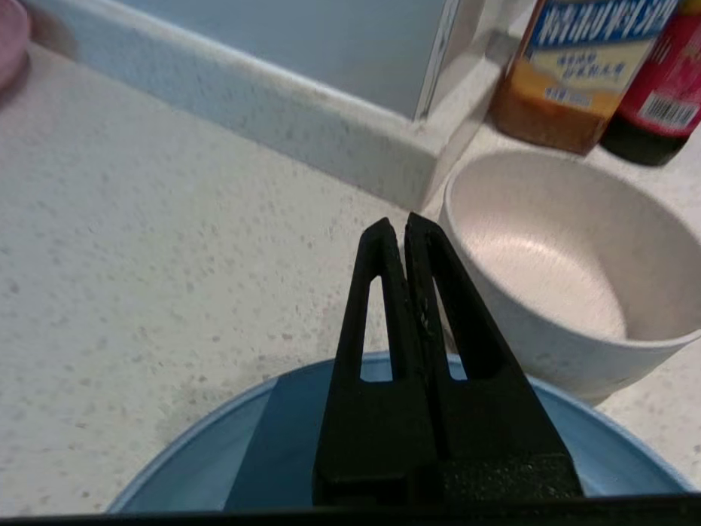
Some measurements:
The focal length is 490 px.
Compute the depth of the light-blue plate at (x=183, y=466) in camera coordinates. about 14.0 cm
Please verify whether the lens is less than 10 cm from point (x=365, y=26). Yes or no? no
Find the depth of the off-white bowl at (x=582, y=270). about 25.8 cm
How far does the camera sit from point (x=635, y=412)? about 20.0 cm
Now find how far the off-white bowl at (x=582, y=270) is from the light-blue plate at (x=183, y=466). about 21.6 cm
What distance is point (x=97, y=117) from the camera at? about 29.0 cm
